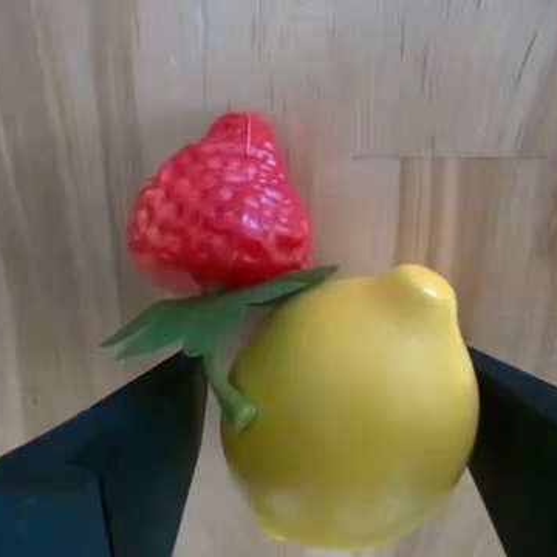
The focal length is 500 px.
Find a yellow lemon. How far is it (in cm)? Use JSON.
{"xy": [348, 406], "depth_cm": 7.5}
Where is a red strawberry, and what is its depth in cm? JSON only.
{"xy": [218, 206], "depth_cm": 7.8}
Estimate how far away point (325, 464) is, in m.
0.075
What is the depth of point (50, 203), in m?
0.108
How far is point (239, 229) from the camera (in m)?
0.078
